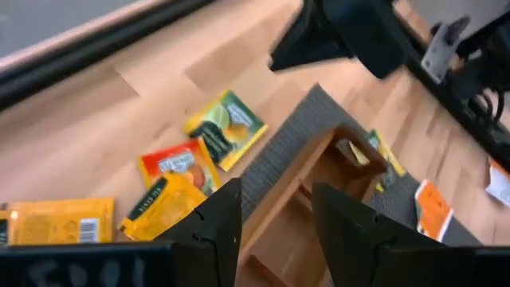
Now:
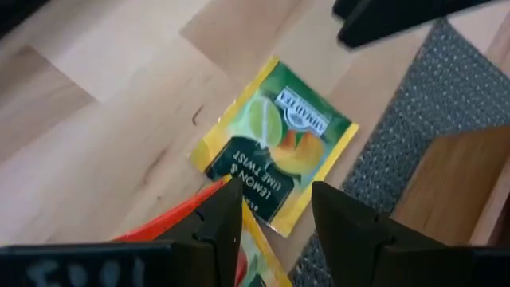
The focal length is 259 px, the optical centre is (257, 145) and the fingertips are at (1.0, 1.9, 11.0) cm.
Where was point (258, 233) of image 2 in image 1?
[212, 168]
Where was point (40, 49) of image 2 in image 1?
[117, 68]
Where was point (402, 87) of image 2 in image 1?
[293, 112]
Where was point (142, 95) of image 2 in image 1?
[161, 96]
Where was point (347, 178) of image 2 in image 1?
[261, 151]
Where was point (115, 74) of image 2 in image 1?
[149, 85]
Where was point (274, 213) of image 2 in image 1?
[221, 159]
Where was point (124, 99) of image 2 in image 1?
[152, 96]
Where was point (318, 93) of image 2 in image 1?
[249, 108]
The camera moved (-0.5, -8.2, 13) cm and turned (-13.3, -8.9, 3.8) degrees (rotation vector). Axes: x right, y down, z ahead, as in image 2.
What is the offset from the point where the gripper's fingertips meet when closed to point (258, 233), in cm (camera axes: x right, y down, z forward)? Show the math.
Same point in image 1: (212, 168)
Lens distortion: small
Without the rotation = (212, 168) rotated by (13.3, 8.9, -3.8) degrees = (252, 109)
Shift in y = 109 − 233 = -124 px
Pixels from centre = 109 − 145 = -36 px
Depth = (focal length × move down − pixels from centre × move ahead) ÷ shift = (259 × (-8.2) − (-36) × 13) ÷ (-124) = (-2123.8 − (-468)) ÷ (-124) = -1655.8 ÷ (-124) = 13.4 cm
Right of the camera = (x − centre x) × depth ÷ focal length = (258 − 257) × 13.4 ÷ 259 = 0.1 cm
Down from the camera = (y − centre y) × depth ÷ focal length = (233 − 145) × 13.4 ÷ 259 = 4.6 cm
From the fingertips = (right, down, depth) − fingertips = (0.1, 4.6, 13.4) − (1.0, 1.9, 11.0) = (-0.9, 2.7, 2.4) cm
Would closing now pinch that exact spot? no
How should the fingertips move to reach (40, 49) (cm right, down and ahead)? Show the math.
Same point in image 1: (117, 68)
Lens distortion: small
Without the rotation = (117, 68) rotated by (13.3, 8.9, -3.8) degrees = (148, 14)
Shift in x = 148 − 40 = 108 px
Pixels from centre = 148 − 257 = -109 px
Depth = (focal length × move right − pixels from centre × move ahead) ÷ shift = (259 × (-0.5) − (-109) × 13) ÷ 108 = (-129.5 − (-1417)) ÷ 108 = 1287.5 ÷ 108 = 11.9 cm
Right of the camera ≈ -10.1 cm
Down from the camera ≈ -4.5 cm
From the fingertips = (right, down, depth) − fingertips = (-10.1, -4.5, 11.9) − (1.0, 1.9, 11.0) = (-11.1, -6.4, 0.9) cm
Would closing now pinch that exact spot? no
